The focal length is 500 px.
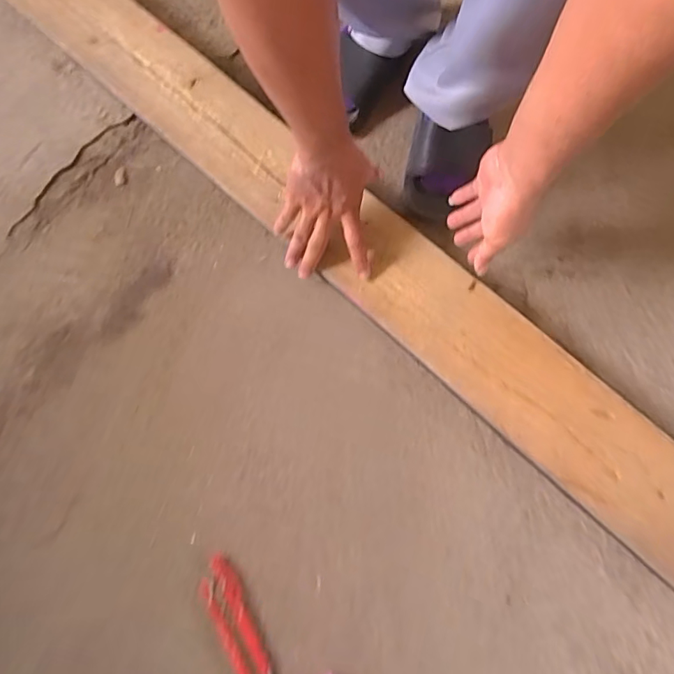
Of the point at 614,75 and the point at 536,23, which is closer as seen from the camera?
the point at 614,75

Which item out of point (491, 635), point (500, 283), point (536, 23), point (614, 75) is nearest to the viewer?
point (614, 75)

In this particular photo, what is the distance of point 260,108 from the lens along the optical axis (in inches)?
26.32

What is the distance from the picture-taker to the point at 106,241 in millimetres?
673

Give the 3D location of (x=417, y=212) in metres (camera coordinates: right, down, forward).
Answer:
(0.115, -0.176, 0.660)

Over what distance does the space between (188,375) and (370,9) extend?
51.6 centimetres

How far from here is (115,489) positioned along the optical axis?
0.61 m

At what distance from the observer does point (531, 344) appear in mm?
607

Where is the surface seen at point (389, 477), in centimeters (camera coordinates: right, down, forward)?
(6.6, 15.4, 61.9)

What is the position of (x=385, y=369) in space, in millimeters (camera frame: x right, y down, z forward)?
(65, 32, 637)

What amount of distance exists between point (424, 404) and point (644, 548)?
0.892ft

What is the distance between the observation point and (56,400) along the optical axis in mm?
637

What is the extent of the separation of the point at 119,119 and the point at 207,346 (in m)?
0.36

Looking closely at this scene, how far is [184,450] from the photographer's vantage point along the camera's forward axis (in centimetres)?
62.7

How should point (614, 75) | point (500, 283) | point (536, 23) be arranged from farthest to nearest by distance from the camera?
point (500, 283), point (536, 23), point (614, 75)

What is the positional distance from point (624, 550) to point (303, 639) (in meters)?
0.36

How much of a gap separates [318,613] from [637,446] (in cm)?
39.7

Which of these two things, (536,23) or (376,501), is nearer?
(536,23)

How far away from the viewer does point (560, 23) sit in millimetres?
309

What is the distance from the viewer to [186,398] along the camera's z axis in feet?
2.11

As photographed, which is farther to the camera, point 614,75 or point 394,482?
point 394,482

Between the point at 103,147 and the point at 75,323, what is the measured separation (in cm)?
25.1

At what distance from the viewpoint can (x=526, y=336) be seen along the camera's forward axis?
0.61 metres
